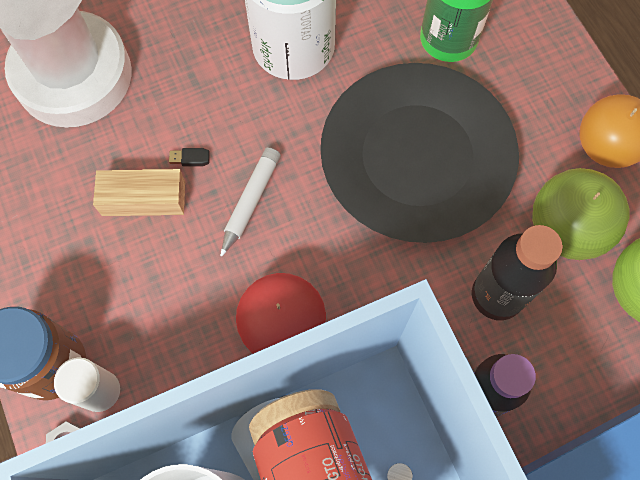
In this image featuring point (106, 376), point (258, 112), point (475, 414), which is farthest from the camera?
point (258, 112)

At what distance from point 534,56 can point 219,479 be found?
51.7 centimetres

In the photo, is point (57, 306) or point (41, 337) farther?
point (57, 306)

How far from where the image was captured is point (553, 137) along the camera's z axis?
2.365ft

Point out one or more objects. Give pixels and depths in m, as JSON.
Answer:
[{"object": "block", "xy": [139, 192], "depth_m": 0.673}, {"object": "plate", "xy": [419, 152], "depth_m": 0.712}]

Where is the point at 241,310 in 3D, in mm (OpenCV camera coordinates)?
(-64, 58, 610)

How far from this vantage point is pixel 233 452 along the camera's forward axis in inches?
24.57

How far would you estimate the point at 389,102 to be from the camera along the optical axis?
726 mm

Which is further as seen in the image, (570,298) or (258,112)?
(258,112)

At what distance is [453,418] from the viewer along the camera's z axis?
1.787 ft

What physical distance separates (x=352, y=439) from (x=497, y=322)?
219 millimetres

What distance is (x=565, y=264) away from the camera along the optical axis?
67.9 cm

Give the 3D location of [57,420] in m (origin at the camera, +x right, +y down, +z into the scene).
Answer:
(-0.224, 0.154, 0.636)

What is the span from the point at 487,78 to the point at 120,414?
482 mm

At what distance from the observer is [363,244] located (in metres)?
0.686

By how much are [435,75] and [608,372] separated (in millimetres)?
318

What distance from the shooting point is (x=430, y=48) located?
742 millimetres

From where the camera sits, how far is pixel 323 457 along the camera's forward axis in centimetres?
47.7
